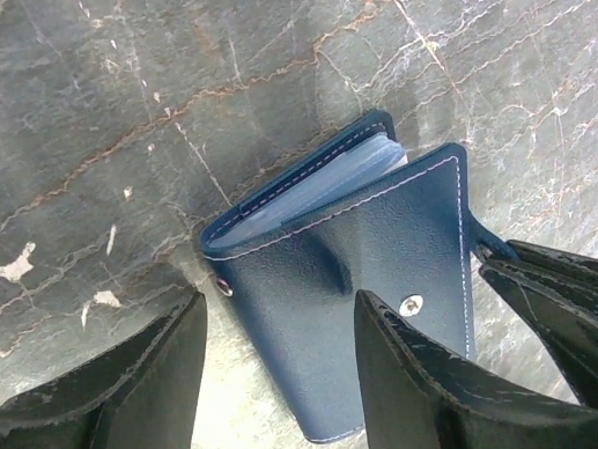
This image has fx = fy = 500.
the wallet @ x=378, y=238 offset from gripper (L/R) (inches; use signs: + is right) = 1.2
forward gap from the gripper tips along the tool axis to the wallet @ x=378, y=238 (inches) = 0.6
